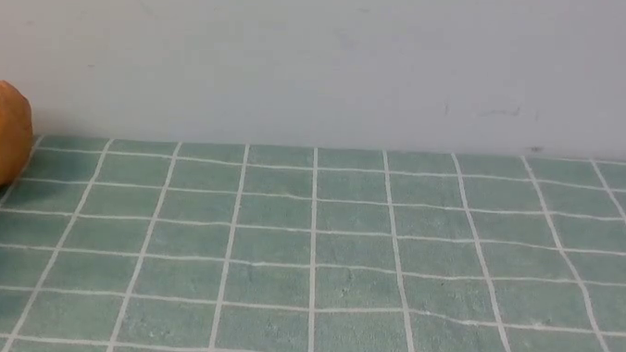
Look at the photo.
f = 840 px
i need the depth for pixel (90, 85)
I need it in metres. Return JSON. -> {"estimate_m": 0.550}
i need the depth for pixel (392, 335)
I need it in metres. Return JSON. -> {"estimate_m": 0.379}
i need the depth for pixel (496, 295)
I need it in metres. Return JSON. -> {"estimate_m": 0.414}
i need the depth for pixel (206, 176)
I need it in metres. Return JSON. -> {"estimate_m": 0.520}
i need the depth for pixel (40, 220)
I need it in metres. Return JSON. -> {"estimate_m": 0.459}
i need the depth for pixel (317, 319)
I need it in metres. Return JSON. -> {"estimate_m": 0.388}
